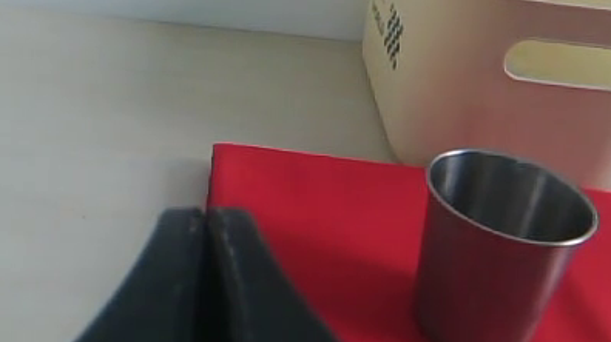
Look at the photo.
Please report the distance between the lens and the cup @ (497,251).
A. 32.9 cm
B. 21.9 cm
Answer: A
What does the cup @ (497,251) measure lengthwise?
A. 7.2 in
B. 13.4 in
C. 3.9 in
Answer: C
